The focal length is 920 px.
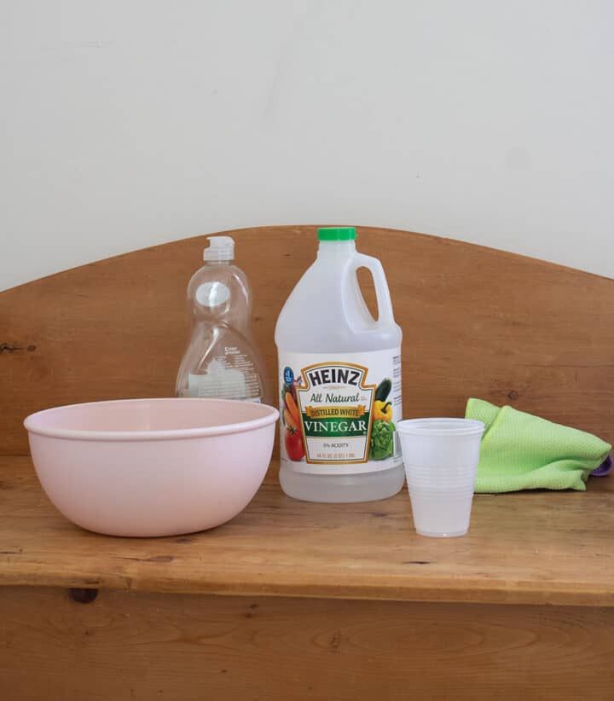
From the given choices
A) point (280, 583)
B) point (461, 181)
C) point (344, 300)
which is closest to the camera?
point (280, 583)

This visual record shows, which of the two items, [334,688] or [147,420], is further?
[147,420]

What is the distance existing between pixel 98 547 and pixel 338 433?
277 millimetres

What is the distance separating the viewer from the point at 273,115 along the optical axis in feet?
4.09

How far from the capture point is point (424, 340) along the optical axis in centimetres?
116

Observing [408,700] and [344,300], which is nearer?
[408,700]

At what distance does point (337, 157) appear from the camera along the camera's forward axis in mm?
1237

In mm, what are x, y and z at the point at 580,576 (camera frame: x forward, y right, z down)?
(741, 219, 182)

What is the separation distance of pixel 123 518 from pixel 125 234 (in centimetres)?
55

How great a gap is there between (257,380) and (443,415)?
0.24m

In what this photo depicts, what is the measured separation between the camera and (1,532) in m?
0.89

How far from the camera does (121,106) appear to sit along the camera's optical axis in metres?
1.28

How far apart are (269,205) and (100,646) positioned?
663 mm

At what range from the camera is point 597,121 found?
1.19 m

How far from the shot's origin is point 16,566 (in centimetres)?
78

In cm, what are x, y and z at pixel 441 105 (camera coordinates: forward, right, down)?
(121, 18, -32)

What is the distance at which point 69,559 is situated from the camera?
0.80m

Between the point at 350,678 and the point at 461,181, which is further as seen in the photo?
the point at 461,181

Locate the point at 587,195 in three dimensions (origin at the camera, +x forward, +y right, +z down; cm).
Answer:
(120, 37, -20)

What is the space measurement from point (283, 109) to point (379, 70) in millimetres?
138

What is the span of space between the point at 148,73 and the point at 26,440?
529mm

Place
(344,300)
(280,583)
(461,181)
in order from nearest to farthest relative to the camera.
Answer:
(280,583), (344,300), (461,181)

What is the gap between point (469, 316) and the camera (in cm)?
115
